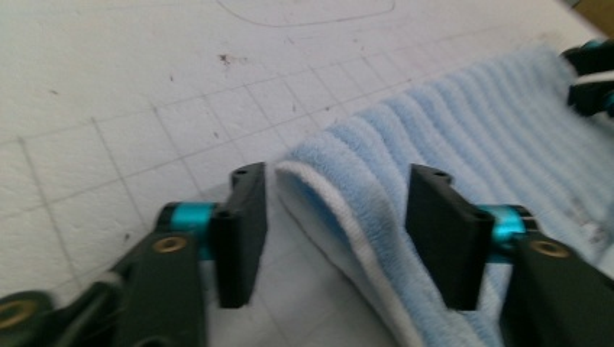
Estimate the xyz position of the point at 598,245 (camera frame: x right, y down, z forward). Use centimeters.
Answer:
(15.8, 3.9, 16.9)

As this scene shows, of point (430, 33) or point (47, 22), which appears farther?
point (430, 33)

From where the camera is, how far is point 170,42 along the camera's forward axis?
13.7 cm

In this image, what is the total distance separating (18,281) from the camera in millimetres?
78

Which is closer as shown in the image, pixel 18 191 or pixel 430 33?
pixel 18 191

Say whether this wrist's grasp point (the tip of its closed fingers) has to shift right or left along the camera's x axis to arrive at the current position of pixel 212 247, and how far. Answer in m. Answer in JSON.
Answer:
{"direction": "left", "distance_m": 0.031}

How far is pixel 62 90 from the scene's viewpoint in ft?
0.35

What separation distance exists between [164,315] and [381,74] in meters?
0.17

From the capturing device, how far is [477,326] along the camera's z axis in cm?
9.6

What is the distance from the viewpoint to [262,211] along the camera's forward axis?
0.09 metres

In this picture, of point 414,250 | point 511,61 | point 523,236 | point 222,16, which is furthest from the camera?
point 511,61

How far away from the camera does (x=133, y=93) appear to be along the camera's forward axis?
11.7cm

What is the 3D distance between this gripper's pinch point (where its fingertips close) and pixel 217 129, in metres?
0.05

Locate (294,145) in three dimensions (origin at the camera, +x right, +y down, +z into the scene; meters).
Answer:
(-0.005, -0.012, 0.131)

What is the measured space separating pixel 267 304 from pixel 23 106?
10.1 centimetres

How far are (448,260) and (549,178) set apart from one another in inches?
5.97

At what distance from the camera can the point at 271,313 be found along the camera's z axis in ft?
0.31

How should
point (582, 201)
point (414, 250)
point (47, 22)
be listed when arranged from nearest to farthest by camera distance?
point (414, 250), point (47, 22), point (582, 201)

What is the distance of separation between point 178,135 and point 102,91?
0.104 feet

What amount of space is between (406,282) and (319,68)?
0.12m

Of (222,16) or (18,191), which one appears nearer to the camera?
(18,191)

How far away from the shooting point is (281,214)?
0.343 feet

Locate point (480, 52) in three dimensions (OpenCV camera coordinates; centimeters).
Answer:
(13.6, -9.5, 24.5)

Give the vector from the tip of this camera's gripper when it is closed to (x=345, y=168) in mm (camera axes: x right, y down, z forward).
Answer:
(2, -9, -17)

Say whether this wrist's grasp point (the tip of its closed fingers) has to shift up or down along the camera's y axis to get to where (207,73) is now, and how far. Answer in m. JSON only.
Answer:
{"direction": "up", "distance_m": 0.051}

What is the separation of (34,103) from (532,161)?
0.24 meters

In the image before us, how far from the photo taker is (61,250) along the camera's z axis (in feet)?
0.28
